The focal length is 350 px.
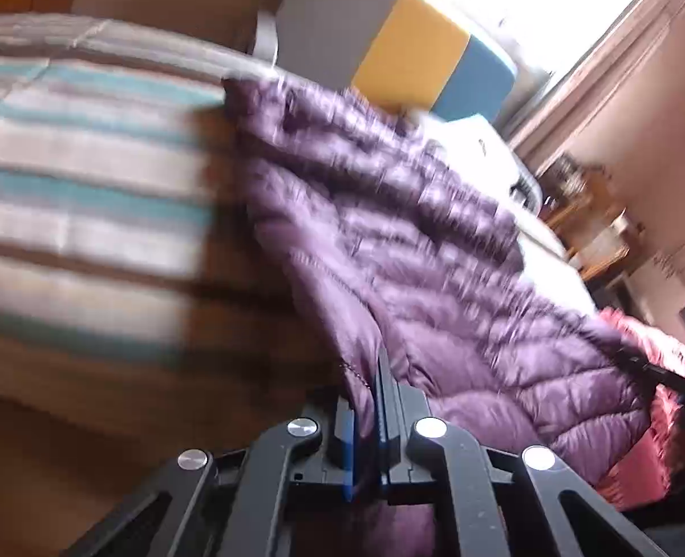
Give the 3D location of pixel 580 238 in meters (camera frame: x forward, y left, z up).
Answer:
(1.612, -1.316, 0.216)

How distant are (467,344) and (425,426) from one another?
192 millimetres

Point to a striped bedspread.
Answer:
(52, 189)

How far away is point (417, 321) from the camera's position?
0.247m

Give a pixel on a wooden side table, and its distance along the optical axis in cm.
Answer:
[588,229], 158.0 cm

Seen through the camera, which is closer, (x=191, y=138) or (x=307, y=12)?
(x=191, y=138)

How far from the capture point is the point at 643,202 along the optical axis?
2.220 metres

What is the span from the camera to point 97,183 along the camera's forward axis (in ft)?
0.740

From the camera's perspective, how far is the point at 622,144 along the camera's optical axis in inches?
74.15

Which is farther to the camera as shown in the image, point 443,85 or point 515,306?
point 443,85

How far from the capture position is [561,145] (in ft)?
5.194

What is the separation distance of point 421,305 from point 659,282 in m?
3.137

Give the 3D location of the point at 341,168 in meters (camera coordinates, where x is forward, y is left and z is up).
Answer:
(0.314, 0.002, 0.102)

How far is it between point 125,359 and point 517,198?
1.406m

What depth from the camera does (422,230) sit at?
13.65 inches

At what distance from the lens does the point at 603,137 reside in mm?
1851

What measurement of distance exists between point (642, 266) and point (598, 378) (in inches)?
120.11

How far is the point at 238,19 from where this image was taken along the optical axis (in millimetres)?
1101

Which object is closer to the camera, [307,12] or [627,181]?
[307,12]

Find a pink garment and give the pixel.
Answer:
[657, 428]
